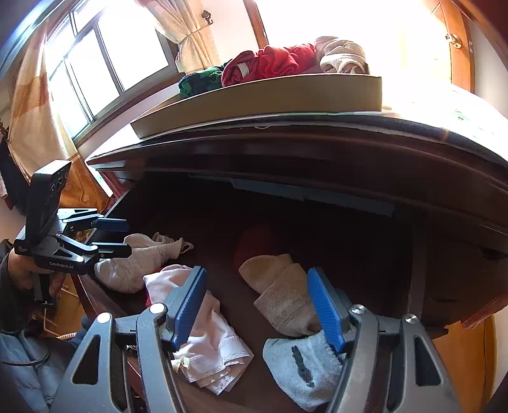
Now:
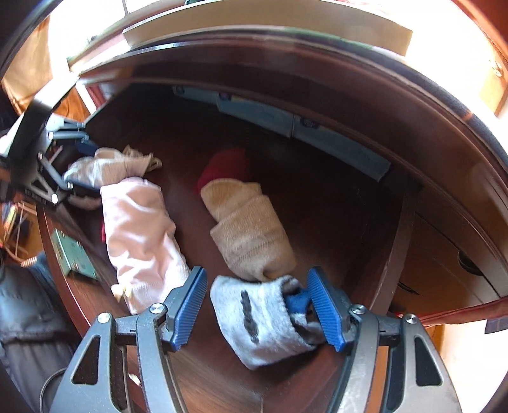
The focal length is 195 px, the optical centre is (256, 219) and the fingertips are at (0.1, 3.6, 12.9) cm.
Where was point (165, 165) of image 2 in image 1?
[198, 248]
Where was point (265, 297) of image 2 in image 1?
[314, 347]
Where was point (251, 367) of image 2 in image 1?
[310, 409]
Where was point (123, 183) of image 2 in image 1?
[164, 271]
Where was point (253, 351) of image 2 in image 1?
[310, 394]
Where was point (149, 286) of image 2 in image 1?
[204, 357]
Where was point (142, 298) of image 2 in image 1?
[200, 367]
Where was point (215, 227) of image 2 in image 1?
[258, 298]
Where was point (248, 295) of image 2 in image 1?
[298, 348]
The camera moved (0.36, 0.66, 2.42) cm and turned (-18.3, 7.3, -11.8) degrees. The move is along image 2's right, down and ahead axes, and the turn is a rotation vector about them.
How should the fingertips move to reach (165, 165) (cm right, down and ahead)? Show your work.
In image 1: (198, 248)
Lens distortion: too large to triangulate
Depth by eye ≈ 23.3 cm
Right of the camera ≈ -12.0 cm
Down from the camera ≈ -7.1 cm
From the fingertips = (right, down, depth) − fingertips = (-12.0, -7.1, 23.3) − (0.1, 3.6, 12.9) = (-12.1, -10.7, 10.4) cm
Would closing now pinch that exact spot? no
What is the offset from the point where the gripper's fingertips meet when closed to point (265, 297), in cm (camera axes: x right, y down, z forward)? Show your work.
In image 1: (314, 347)
Lens distortion: too large to triangulate
Depth by eye ≈ 11.7 cm
Right of the camera ≈ 0.6 cm
Down from the camera ≈ 5.0 cm
From the fingertips = (right, down, depth) − fingertips = (0.6, 5.0, 11.7) − (0.1, 3.6, 12.9) = (0.5, 1.4, -1.2) cm
Would closing now pinch that exact spot? yes
